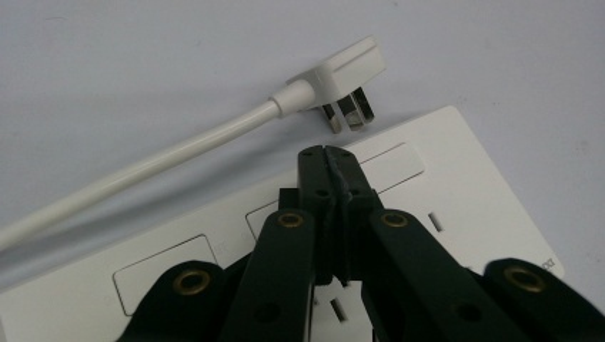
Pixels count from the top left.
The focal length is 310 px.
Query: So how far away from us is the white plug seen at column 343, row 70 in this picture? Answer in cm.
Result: About 12.3 centimetres from the camera.
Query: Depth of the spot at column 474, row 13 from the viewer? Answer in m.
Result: 0.200 metres.
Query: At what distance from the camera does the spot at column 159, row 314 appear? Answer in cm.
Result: I'd say 5.2 centimetres.
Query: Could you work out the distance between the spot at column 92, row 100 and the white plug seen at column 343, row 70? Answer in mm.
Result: Close to 111 millimetres.
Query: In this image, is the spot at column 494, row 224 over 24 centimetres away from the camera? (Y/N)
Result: N
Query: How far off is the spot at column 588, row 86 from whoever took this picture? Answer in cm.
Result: 19.9 centimetres or so.
